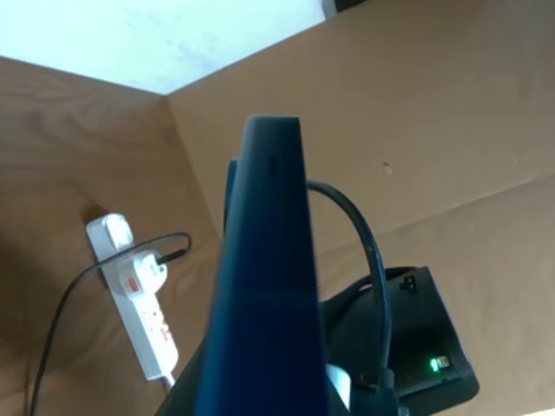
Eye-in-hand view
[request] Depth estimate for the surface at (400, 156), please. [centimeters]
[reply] 92.8 centimetres.
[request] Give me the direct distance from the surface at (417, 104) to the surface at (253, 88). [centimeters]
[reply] 30.7 centimetres.
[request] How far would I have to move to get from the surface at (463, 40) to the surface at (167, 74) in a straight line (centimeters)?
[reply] 52.1 centimetres.
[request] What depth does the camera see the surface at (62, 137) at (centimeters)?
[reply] 61.6 centimetres.
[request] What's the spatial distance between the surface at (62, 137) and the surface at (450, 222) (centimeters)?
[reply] 67.3 centimetres.
